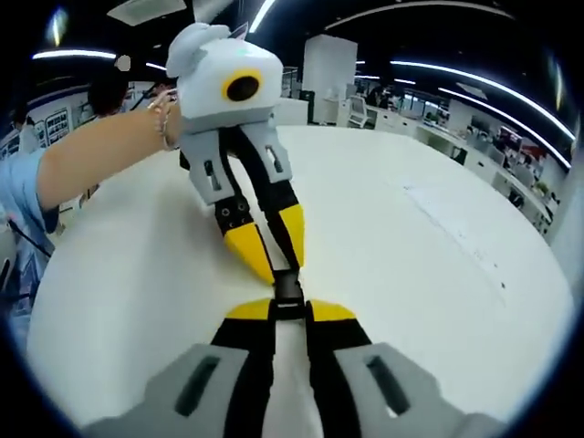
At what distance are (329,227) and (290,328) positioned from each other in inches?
4.32

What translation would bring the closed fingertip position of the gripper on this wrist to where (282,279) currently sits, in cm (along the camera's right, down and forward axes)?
(-1.9, -1.0, 0.9)

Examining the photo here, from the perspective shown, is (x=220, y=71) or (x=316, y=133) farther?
(x=316, y=133)

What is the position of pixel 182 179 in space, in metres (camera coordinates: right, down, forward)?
(-0.173, -0.061, 0.265)

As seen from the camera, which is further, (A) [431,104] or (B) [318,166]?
(A) [431,104]

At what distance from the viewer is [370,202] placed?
0.237 m

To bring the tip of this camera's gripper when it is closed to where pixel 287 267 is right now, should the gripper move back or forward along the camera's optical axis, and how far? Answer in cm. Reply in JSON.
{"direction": "forward", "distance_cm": 2.4}

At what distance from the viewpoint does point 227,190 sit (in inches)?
4.99

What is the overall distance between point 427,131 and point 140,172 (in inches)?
114.46

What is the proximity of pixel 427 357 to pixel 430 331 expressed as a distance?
2.2cm

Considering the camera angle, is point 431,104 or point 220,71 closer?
point 220,71

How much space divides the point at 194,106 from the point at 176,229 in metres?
0.131

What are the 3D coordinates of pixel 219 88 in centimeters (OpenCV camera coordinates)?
(-4.4, -7.7, 9.0)

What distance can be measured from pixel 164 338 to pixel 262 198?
13.0 centimetres

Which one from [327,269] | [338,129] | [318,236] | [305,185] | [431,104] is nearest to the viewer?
[327,269]

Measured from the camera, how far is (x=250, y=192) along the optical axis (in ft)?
0.787

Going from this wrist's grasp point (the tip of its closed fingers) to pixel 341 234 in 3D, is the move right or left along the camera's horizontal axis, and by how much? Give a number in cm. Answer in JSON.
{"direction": "right", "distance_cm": 3.7}

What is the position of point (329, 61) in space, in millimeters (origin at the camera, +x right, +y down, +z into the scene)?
(902, -3784, 3454)

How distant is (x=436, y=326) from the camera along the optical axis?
4.01 inches

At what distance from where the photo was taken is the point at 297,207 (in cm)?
14.8

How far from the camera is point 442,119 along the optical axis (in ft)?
9.374

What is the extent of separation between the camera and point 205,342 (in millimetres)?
95

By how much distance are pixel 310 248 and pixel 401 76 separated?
17.940 ft

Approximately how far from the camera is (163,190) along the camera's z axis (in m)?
0.237

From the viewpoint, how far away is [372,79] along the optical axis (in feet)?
12.804

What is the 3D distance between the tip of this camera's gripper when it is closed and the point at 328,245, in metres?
0.059

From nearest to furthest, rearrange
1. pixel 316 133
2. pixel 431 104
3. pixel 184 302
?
1. pixel 184 302
2. pixel 316 133
3. pixel 431 104
